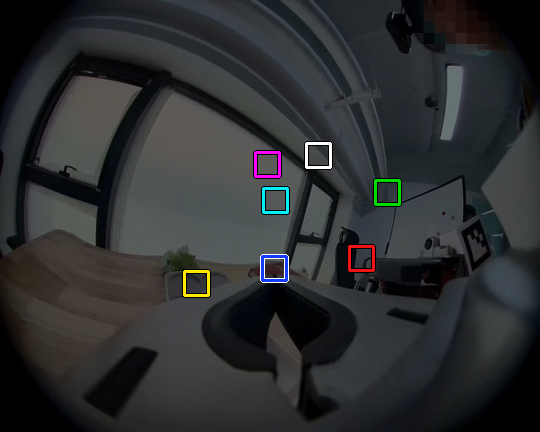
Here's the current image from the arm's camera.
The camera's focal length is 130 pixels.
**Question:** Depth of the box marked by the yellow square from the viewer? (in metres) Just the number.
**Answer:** 0.302

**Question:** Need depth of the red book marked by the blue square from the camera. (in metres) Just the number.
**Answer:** 0.569

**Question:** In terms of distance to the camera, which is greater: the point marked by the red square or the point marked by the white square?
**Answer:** point marked by the red square

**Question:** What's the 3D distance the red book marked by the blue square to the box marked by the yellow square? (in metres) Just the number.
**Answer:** 0.356

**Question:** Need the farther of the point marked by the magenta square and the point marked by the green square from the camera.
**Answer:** point marked by the green square

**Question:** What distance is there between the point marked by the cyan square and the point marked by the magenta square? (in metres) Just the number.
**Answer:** 0.352

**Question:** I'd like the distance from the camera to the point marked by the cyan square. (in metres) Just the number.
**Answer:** 1.263

